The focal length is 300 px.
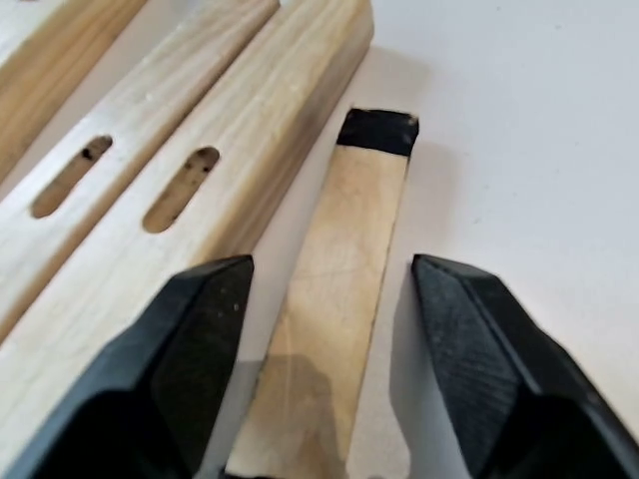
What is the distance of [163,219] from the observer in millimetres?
90

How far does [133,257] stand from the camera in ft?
0.279

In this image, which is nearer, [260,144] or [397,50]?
[260,144]

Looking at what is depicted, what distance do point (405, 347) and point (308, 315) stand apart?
0.031 metres

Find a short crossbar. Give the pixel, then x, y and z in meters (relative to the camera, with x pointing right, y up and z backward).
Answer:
(344,289), at (0.006, -0.010, -0.085)

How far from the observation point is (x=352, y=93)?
0.412ft

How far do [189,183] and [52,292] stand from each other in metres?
0.048

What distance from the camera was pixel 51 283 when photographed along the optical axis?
3.30 inches

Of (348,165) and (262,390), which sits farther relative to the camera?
(348,165)

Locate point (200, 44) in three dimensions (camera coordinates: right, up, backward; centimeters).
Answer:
(-4.7, 8.1, -11.6)

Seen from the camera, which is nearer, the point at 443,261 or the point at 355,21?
the point at 443,261

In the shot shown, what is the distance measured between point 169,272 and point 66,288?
0.095 ft

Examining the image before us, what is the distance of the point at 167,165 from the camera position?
0.097m

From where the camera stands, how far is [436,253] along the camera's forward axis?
9.5cm

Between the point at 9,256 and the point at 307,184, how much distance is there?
95 millimetres

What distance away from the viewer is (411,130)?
0.106 m

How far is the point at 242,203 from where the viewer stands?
0.090 metres

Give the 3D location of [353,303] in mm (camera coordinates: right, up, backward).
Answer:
(8, -13, -83)
